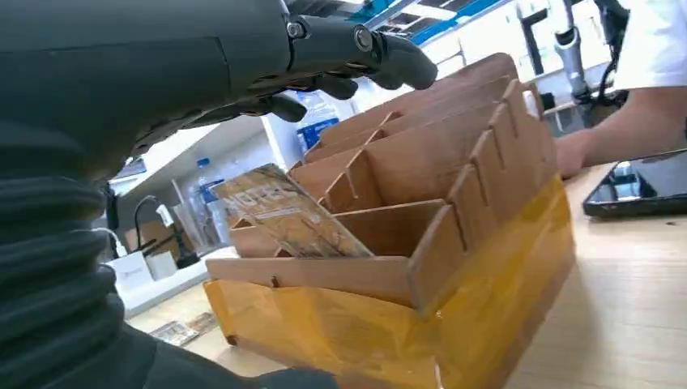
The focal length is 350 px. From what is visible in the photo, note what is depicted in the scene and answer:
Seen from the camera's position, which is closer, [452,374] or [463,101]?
[452,374]

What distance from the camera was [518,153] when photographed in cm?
17.0

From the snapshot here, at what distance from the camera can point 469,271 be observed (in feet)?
0.433

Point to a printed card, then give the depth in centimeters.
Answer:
(283, 217), 14.0 centimeters

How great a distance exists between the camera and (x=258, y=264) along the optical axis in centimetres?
19.4

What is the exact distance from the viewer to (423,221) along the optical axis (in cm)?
13.6

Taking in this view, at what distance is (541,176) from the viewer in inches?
7.39

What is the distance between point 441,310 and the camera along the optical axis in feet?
0.388

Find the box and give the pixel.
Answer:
(421, 243)

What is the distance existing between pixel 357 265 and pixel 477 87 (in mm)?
132

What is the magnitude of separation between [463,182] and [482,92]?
0.090 m

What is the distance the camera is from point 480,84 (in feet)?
0.703

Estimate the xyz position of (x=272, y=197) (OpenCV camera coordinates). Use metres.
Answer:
(-0.029, 0.000, 0.131)

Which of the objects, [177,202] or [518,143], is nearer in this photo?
[518,143]

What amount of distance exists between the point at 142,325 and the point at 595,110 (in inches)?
82.29

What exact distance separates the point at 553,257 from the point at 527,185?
4.7cm

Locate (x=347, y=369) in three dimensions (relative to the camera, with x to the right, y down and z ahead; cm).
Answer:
(-0.1, 8.0, 15.9)

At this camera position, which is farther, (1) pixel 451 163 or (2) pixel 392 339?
(1) pixel 451 163

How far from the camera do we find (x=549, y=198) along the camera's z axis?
0.193m
